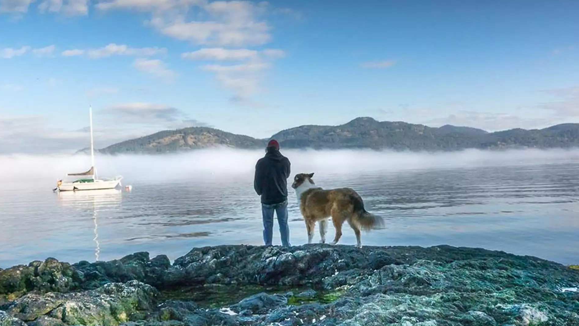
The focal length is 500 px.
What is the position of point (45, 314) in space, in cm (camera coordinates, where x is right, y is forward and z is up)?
(-241, 490, -149)

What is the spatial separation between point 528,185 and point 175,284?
117ft

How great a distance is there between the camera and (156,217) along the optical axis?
2440 centimetres

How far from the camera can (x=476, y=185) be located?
131 feet

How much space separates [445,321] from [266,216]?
7.10m

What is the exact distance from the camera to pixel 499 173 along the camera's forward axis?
60.3 m

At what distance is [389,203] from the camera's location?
2704 cm

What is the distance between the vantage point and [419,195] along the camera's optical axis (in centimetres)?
3190

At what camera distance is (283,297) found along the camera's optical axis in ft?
21.5

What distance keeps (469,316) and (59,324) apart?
3874mm

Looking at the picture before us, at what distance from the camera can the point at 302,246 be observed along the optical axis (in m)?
8.89

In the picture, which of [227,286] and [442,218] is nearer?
[227,286]

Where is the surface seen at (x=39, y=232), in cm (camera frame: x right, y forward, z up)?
(-1010, 2005, -280)

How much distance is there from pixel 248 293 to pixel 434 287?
9.29ft

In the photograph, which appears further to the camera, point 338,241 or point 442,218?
point 442,218

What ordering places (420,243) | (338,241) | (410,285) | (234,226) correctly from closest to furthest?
(410,285)
(338,241)
(420,243)
(234,226)

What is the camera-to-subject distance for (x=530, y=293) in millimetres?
5627

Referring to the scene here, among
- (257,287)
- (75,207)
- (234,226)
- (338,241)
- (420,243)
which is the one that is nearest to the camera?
(257,287)

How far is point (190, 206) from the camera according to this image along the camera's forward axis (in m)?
29.4

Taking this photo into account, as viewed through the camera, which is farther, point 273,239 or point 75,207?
point 75,207

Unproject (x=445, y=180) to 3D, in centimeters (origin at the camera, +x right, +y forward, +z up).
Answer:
(1508, 4805, -170)

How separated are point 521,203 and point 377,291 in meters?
22.2

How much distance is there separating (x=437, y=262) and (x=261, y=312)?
3.25 m
